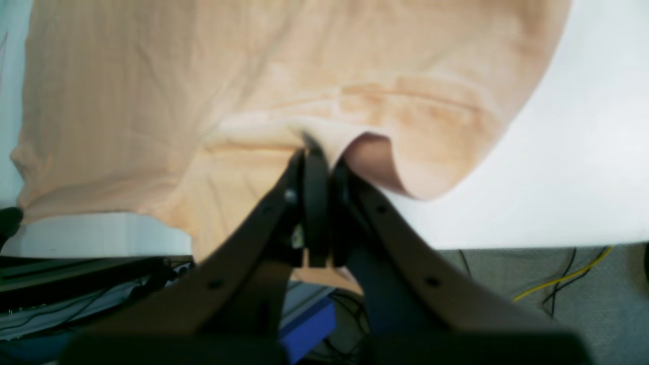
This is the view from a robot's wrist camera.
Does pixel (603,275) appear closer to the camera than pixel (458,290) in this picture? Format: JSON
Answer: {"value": false}
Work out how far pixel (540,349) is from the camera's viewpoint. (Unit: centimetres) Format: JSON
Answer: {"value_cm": 3.8}
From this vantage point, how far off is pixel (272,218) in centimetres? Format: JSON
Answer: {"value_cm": 8.0}
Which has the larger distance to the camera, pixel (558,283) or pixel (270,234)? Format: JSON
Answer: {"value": "pixel (558,283)"}
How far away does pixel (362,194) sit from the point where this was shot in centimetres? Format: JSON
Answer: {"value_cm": 8.9}
